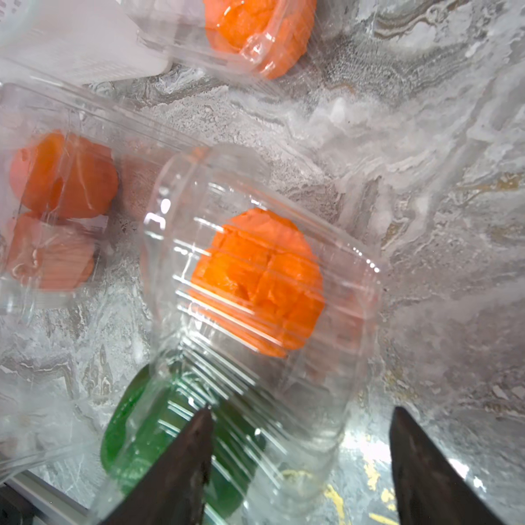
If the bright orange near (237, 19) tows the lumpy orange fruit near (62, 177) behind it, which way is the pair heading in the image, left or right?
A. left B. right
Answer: B. right
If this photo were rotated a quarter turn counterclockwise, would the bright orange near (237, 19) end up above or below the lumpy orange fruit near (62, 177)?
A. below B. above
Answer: B. above
